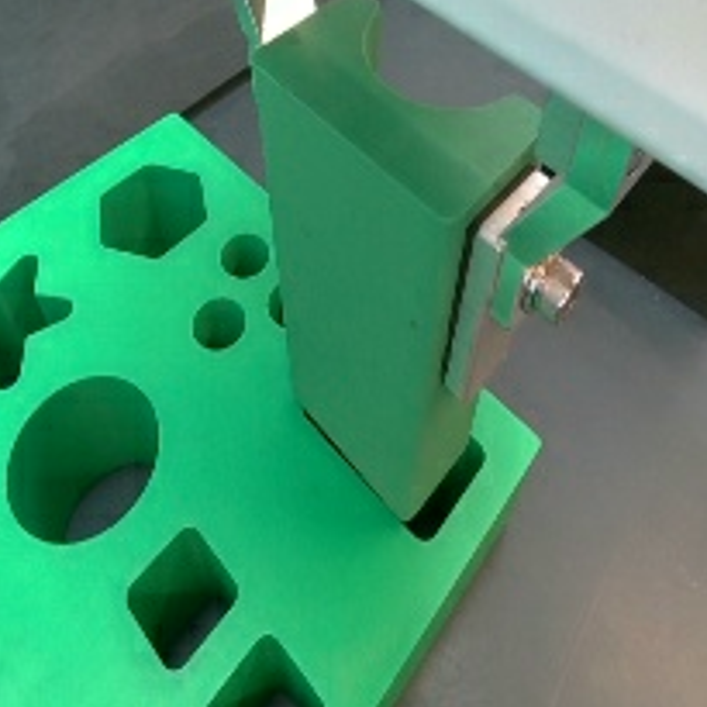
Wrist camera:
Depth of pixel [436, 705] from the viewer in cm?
20 centimetres
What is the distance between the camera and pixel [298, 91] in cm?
12 centimetres
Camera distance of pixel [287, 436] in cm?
20 centimetres
